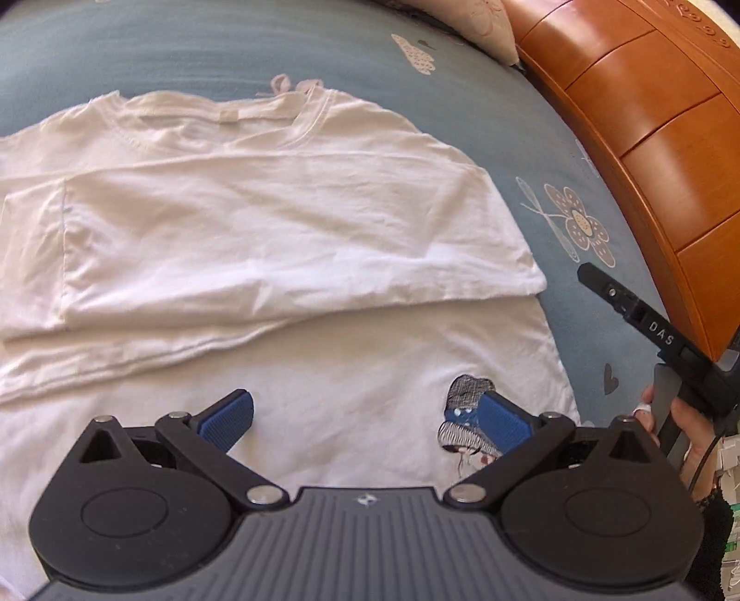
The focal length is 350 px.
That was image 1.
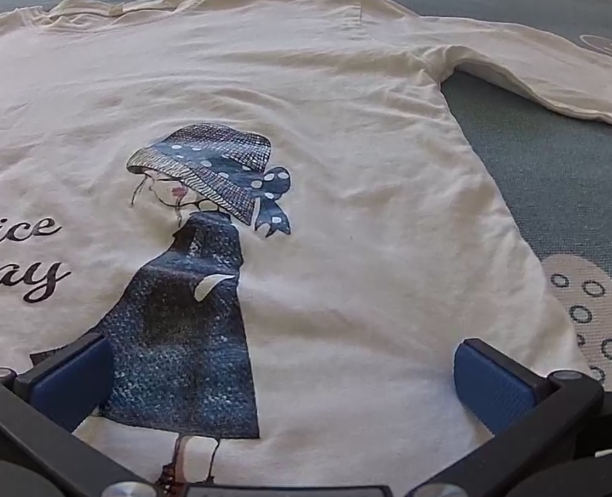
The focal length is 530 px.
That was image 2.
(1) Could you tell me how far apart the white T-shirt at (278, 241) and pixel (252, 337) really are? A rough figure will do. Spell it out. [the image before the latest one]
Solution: six centimetres
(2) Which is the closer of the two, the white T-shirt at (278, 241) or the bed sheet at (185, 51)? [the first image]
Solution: the white T-shirt
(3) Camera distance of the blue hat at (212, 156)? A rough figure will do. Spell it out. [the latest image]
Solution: twenty-three centimetres
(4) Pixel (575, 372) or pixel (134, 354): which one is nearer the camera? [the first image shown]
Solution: pixel (134, 354)
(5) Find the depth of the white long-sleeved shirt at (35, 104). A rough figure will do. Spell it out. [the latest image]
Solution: twenty-seven centimetres
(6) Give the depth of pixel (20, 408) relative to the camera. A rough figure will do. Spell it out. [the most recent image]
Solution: eight centimetres
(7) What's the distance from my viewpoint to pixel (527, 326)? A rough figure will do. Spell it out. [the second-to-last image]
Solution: twenty-six centimetres
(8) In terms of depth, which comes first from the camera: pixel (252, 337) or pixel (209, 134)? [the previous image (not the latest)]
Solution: pixel (252, 337)
